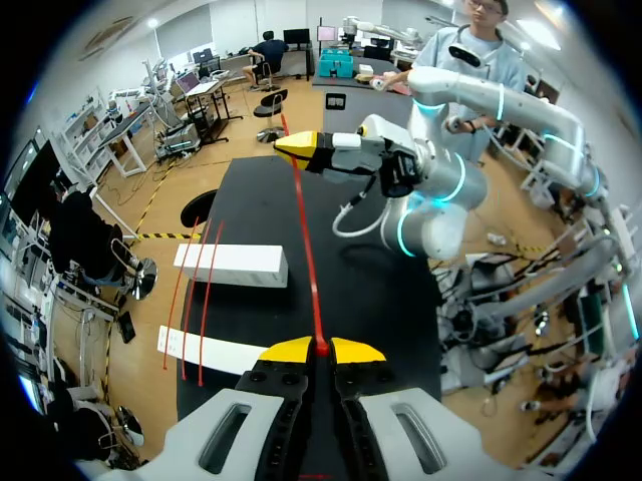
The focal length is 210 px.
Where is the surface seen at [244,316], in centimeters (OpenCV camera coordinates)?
(-20.3, 17.0, 48.3)

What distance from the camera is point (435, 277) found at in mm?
1189

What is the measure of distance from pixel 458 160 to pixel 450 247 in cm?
15.7

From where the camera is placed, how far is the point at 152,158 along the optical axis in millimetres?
2095

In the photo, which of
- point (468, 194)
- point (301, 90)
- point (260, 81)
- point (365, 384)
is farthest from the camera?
point (260, 81)

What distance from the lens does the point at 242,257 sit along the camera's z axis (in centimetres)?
44.1

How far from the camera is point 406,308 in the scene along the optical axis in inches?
19.84

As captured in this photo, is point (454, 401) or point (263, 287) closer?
point (263, 287)

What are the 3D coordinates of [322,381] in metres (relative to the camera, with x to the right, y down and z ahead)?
(-0.008, 0.303, 0.414)

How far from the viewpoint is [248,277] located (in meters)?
0.464

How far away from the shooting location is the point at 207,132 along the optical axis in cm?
212.1

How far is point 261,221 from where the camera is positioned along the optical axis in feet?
2.033

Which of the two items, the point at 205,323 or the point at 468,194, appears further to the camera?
the point at 205,323

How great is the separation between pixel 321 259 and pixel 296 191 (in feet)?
0.845

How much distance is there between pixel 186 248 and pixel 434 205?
56.0cm

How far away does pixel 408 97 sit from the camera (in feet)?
4.126

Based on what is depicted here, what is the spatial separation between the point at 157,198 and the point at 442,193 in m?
2.479
